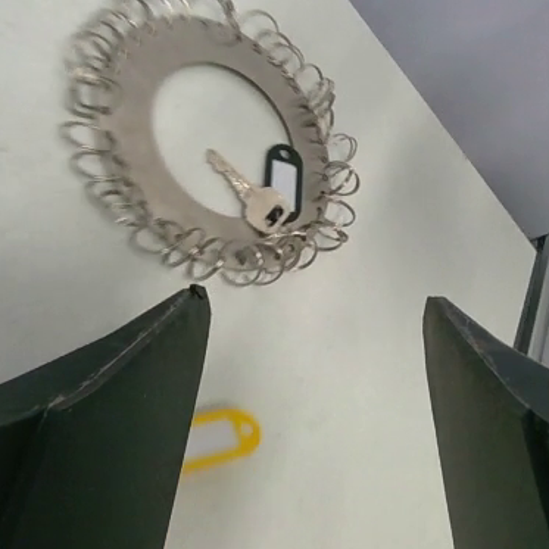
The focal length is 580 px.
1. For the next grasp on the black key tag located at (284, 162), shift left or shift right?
left
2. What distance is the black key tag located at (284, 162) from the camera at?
32.4 centimeters
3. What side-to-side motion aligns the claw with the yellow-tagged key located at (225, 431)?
4.0 centimeters to the left
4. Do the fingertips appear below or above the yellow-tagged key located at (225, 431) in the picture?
above
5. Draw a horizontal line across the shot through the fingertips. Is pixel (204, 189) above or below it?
above
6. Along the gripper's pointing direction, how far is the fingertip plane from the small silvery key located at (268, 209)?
12.3 centimeters
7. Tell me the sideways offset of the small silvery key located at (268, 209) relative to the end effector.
3.1 centimeters to the left
